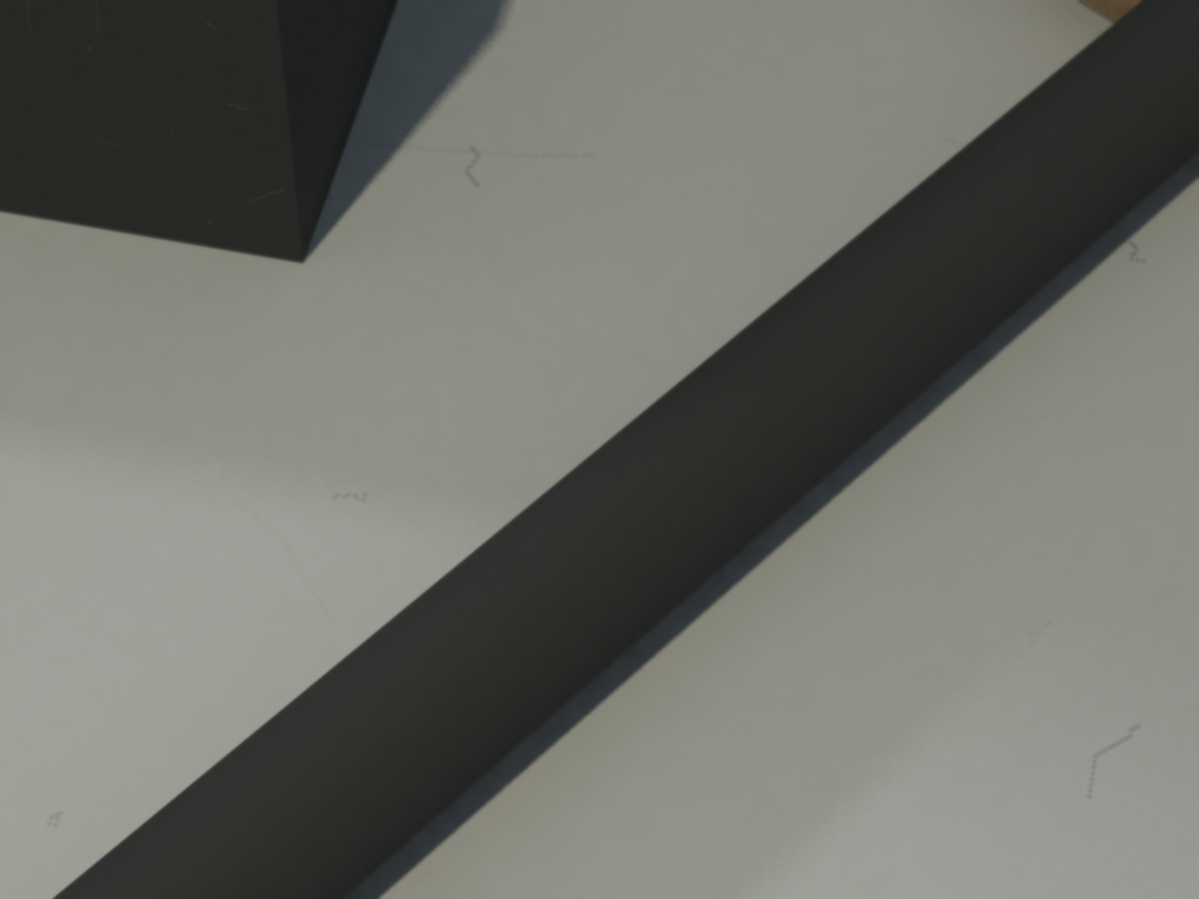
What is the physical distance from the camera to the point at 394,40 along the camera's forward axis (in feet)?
1.678

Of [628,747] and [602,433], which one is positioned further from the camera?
[602,433]

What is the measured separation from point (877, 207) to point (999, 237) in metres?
0.039

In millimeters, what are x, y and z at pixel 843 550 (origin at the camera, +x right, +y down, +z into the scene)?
(36, 15, 448)

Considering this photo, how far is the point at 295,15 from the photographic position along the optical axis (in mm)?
447

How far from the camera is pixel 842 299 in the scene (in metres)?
0.444

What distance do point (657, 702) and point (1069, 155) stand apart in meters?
0.109

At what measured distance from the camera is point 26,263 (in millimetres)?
480

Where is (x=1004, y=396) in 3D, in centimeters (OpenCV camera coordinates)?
(6.3, -0.8, 46.6)

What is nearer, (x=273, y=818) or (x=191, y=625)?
(x=273, y=818)

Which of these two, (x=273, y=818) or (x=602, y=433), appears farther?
(x=602, y=433)

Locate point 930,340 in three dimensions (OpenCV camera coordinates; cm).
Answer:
(4.9, -1.6, 44.8)

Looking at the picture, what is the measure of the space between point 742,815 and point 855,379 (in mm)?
67

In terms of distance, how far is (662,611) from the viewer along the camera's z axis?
0.425m

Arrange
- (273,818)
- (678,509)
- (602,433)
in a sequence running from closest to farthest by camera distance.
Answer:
1. (273,818)
2. (678,509)
3. (602,433)

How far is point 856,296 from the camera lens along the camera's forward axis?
44.5 cm

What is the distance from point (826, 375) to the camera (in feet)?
1.436

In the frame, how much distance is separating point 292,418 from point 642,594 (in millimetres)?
73

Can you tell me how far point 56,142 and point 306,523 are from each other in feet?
0.246

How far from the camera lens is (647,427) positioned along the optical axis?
0.431 meters

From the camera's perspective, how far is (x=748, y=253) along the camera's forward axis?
48.3cm

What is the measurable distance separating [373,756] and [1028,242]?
13.4cm

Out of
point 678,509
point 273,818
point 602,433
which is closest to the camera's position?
point 273,818
